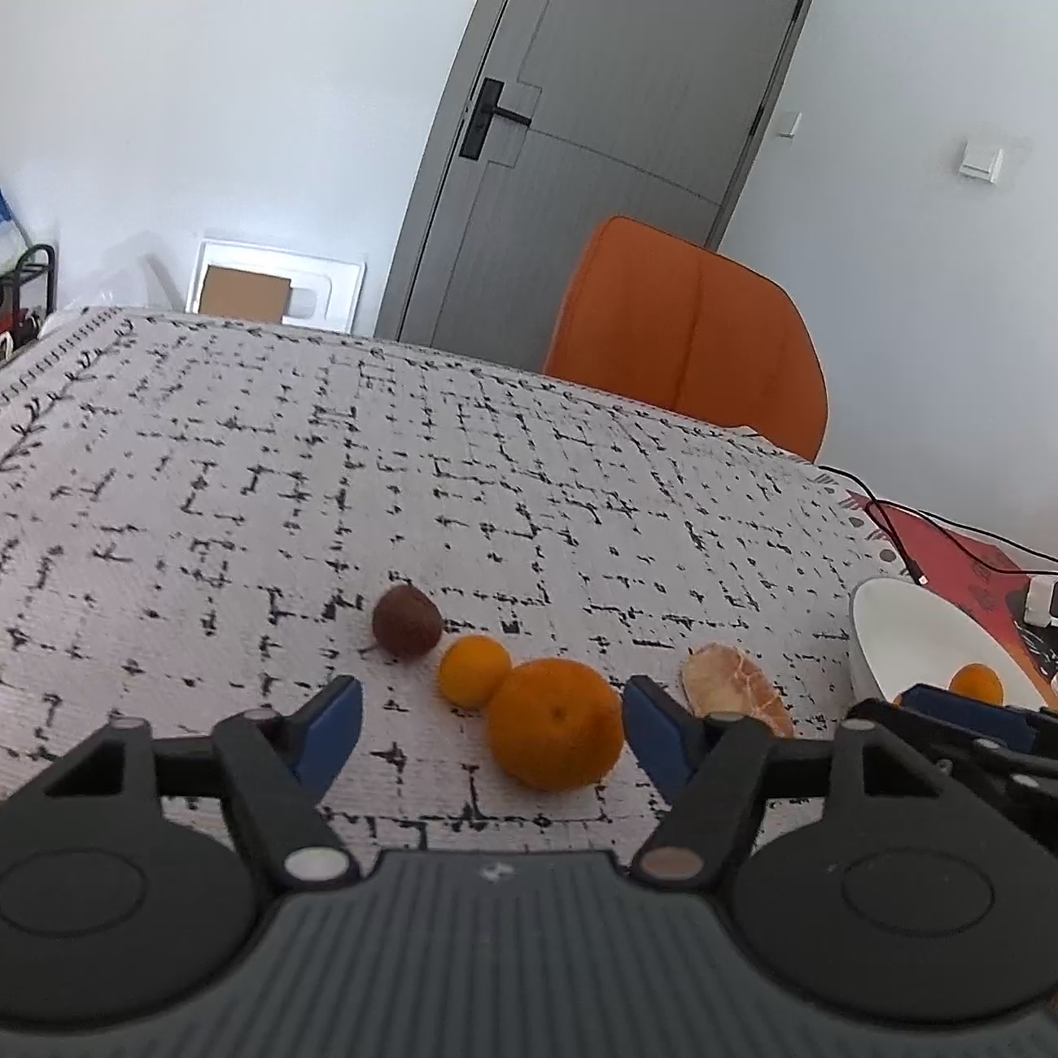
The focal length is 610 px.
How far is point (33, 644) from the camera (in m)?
0.15
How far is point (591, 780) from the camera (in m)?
0.17
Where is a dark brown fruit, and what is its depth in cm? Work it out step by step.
Pixel: (406, 620)
Endpoints: (379, 597), (431, 650)
Size in the image = √((431 − 379)² + (650 − 597)²) = 74 px
Physical size ≈ 2.5 cm
Depth = focal length × physical size ÷ size in the image = 610 × 2.5 ÷ 74 = 20.6 cm
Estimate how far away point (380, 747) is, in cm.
17.6
